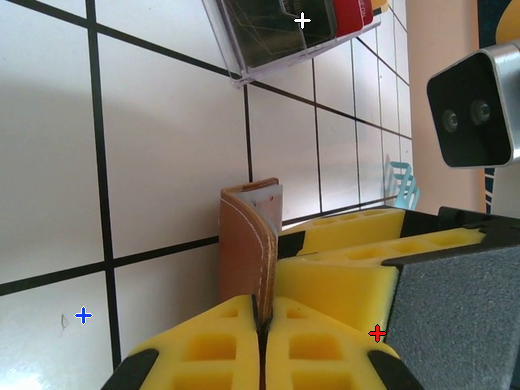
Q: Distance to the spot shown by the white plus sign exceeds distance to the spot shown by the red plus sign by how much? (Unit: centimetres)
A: Looks like 10.1 centimetres.
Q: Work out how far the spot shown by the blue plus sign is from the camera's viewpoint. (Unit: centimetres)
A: Estimated at 12.7 centimetres.
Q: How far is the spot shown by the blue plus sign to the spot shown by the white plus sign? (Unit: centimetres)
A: roughly 18.4 centimetres
